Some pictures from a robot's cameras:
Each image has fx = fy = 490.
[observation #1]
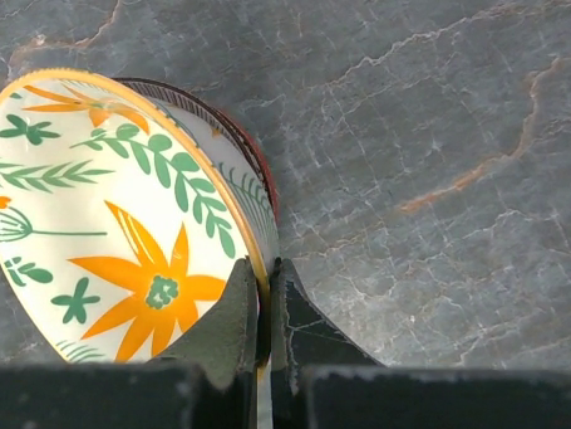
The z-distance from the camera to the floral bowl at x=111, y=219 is 199mm.
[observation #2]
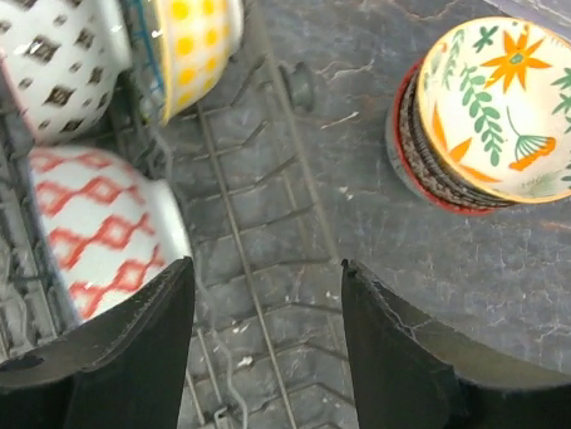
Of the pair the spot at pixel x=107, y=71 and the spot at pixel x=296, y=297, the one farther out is the spot at pixel x=296, y=297.
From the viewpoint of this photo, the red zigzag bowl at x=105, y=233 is 208mm away.
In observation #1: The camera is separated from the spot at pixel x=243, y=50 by 277mm.
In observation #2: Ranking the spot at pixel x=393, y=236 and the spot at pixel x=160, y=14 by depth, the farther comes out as the spot at pixel x=393, y=236.
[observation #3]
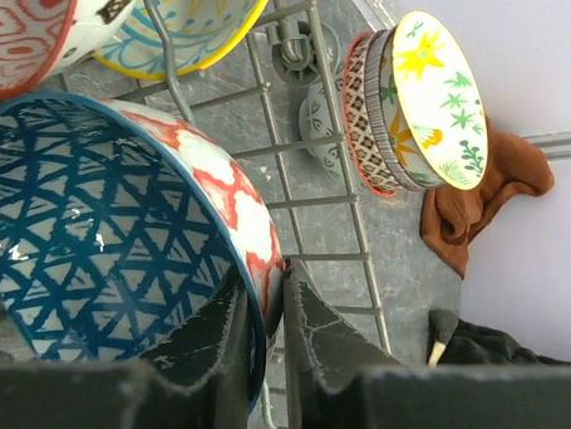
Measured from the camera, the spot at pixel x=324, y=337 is 88mm away.
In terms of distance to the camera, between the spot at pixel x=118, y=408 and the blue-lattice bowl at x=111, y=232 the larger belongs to the blue-lattice bowl at x=111, y=232.
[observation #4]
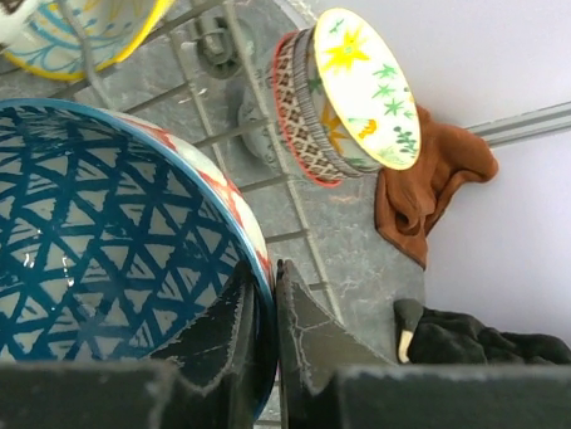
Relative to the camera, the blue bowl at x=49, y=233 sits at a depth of 169mm.
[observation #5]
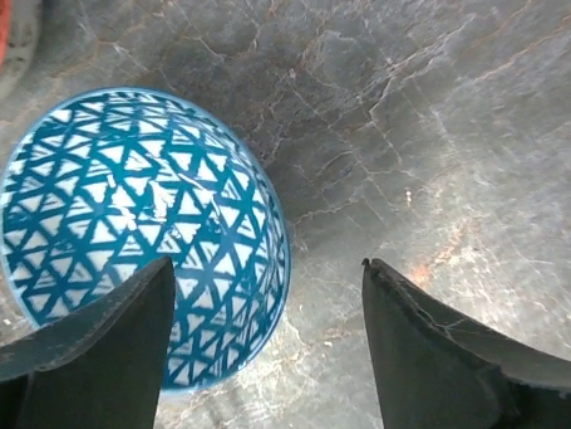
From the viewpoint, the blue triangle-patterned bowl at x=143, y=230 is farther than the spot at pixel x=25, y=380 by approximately 148mm.
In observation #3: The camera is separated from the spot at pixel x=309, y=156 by 377mm.
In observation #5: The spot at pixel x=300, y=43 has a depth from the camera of 205mm.
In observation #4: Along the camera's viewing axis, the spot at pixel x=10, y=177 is 154mm out.
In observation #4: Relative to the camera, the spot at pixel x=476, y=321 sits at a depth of 610mm.
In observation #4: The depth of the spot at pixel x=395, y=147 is 374mm.
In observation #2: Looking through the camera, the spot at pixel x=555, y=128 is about 327mm away.
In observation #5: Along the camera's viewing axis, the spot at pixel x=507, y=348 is 83mm out.
